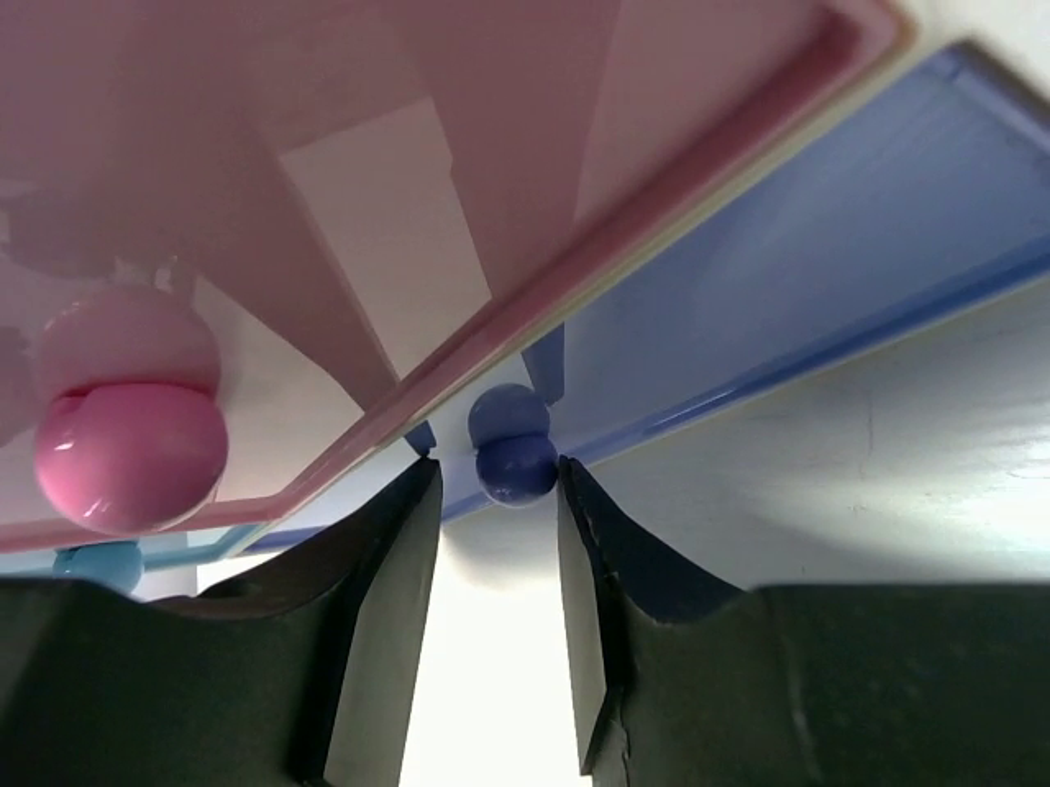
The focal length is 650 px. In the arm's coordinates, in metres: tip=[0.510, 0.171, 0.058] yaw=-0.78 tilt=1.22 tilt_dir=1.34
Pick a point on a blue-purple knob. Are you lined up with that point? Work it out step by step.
Blue-purple knob: pixel (515, 464)
Where the gripper would land, going straight down: (498, 474)
Error right in the image ≈ 0.006 m
Error up in the image ≈ 0.002 m
Image right, in the arm's axes = (cos(yaw), sin(yaw)) = (cos(-0.78), sin(-0.78)) = (0.711, -0.703)
Image up, in the arm's axes = (-sin(yaw), cos(yaw)) = (0.703, 0.711)
Move = error right × image right + error up × image up = 0.006 × (0.711, -0.703) + 0.002 × (0.703, 0.711) = (0.006, -0.003) m
Goal = tip + move = (0.510, 0.171) + (0.006, -0.003) = (0.516, 0.168) m
Distance to move = √(0.006² + (-0.003)²) = 0.007 m
Lined up (within 0.02 m)? 0.007 < 0.02, so yes
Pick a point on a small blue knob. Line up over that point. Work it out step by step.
Small blue knob: pixel (102, 566)
Where the gripper would land, going straight down: (498, 474)
Error right in the image ≈ -0.053 m
Error up in the image ≈ -0.023 m
Image right, in the arm's axes = (cos(yaw), sin(yaw)) = (cos(-0.78), sin(-0.78)) = (0.711, -0.703)
Image up, in the arm's axes = (-sin(yaw), cos(yaw)) = (0.703, 0.711)
Move = error right × image right + error up × image up = -0.053 × (0.711, -0.703) + (-0.023) × (0.703, 0.711) = (-0.054, 0.021) m
Goal = tip + move = (0.510, 0.171) + (-0.054, 0.021) = (0.456, 0.192) m
Distance to move = √((-0.054)² + 0.021²) = 0.058 m
Lined up to begin with (within 0.02 m)? 0.058 ≥ 0.02, so no
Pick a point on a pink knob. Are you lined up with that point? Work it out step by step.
Pink knob: pixel (132, 451)
Where the gripper would land, going straight down: (498, 474)
Error right in the image ≈ 0.042 m (as if seen from straight overhead; perspective puts the point's pixel left of the landing spot)
Error up in the image ≈ 0.008 m
Image right, in the arm's axes = (cos(yaw), sin(yaw)) = (cos(-0.78), sin(-0.78)) = (0.711, -0.703)
Image up, in the arm's axes = (-sin(yaw), cos(yaw)) = (0.703, 0.711)
Move = error right × image right + error up × image up = 0.042 × (0.711, -0.703) + 0.008 × (0.703, 0.711) = (0.035, -0.024) m
Goal = tip + move = (0.510, 0.171) + (0.035, -0.024) = (0.545, 0.147) m
Distance to move = √(0.035² + (-0.024)²) = 0.042 m
Lined up (within 0.02 m)? 0.042 ≥ 0.02, so no
